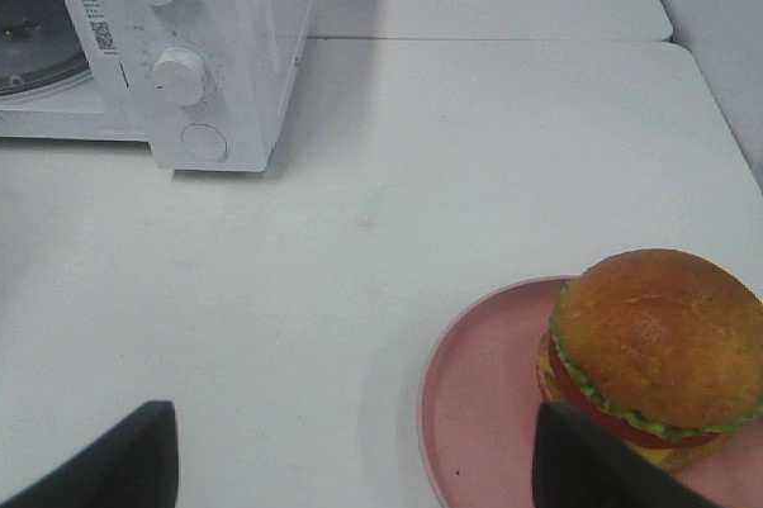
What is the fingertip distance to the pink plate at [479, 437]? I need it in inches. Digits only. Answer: 10.8
